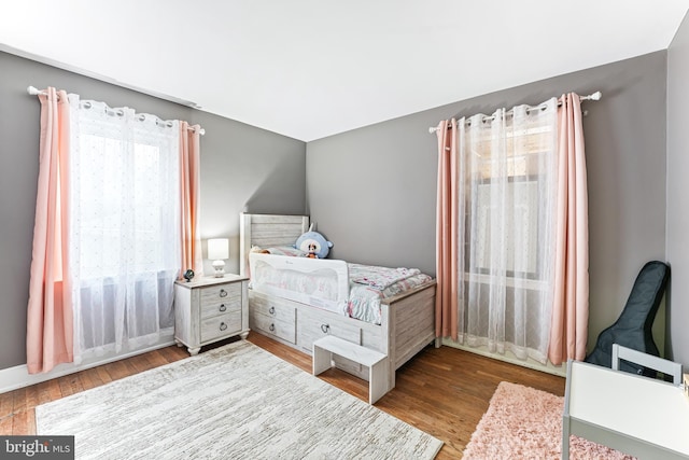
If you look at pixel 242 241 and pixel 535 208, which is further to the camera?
pixel 242 241

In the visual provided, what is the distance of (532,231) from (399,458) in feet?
6.54

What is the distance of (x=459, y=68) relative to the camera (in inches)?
90.7

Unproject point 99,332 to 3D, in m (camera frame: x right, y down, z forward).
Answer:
(-2.13, 0.89, 2.50)

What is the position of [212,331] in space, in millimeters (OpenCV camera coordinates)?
(-1291, 991, 2818)

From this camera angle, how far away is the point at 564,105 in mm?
2277

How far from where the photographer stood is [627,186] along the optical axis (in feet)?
7.12

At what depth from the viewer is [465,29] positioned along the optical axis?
1.84m

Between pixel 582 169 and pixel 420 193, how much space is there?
140cm

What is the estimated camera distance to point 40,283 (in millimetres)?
2182

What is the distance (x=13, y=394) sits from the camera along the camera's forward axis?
209cm

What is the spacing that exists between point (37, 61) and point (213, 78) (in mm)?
1277

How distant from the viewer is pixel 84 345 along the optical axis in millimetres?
2441

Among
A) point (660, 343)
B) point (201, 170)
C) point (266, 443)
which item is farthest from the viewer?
point (201, 170)

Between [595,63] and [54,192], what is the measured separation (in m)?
4.31

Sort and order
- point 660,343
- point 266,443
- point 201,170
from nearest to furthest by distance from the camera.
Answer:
1. point 266,443
2. point 660,343
3. point 201,170

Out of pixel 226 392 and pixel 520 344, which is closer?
pixel 226 392

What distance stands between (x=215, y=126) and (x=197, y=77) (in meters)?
0.89

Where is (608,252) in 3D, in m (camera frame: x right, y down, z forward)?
(2.06, 0.18, 2.24)

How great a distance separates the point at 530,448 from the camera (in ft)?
5.18

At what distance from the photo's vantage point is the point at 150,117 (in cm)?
272

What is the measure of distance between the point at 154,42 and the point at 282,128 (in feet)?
6.24

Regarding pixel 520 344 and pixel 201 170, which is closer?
pixel 520 344
